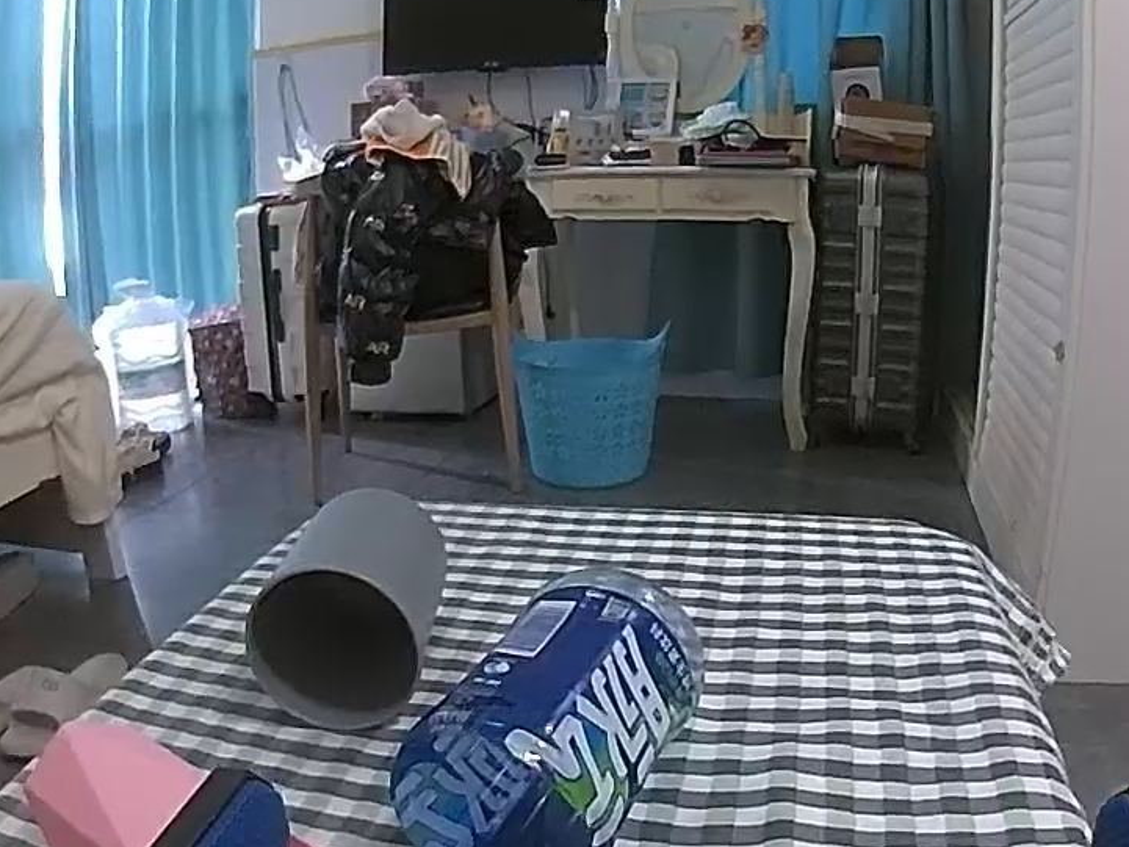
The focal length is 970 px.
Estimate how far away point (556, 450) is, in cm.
214.7
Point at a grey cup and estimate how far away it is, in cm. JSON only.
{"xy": [343, 620], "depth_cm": 40.3}
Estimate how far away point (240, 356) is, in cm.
276.8
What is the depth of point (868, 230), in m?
2.26
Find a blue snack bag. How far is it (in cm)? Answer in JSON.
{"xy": [517, 782], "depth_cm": 24.8}
